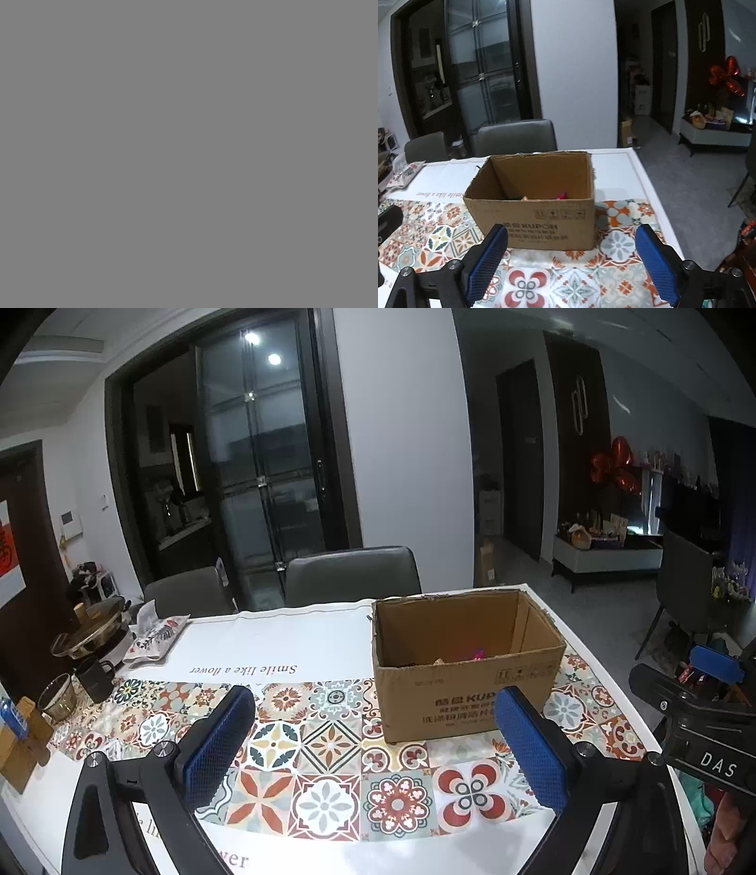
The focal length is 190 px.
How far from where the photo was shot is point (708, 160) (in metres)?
1.882

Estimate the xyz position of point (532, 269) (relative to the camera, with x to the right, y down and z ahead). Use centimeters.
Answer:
(-7.0, 22.4, 31.2)

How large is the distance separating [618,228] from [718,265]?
43.88 inches

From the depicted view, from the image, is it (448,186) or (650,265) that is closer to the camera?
(650,265)

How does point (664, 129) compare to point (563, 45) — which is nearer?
point (563, 45)

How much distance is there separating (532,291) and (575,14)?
1.495 meters

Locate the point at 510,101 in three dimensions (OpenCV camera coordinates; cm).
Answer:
(-48.4, -45.3, 152.0)

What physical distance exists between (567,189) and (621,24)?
4520 mm

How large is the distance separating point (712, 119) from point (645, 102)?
1.615 meters

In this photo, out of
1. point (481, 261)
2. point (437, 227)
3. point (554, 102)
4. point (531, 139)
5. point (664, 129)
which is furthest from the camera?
point (664, 129)

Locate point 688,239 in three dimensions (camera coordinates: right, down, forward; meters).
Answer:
(0.865, 0.586, 1.021)

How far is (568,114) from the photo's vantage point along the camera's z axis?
4.769 feet

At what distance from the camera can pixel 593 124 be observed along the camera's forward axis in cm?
148.3

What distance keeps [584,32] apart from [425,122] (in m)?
1.985

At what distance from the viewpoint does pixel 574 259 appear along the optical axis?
0.330 m

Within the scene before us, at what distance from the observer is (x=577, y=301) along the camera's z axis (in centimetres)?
24.9

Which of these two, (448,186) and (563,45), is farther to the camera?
(563,45)

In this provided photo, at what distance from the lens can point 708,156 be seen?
6.388 ft

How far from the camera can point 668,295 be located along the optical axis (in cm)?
5.7

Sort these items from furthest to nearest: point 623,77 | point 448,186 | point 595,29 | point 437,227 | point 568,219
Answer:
point 623,77
point 595,29
point 448,186
point 437,227
point 568,219

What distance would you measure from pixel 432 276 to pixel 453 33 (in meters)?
1.874

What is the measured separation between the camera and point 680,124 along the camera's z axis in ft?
7.158

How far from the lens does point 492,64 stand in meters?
1.364
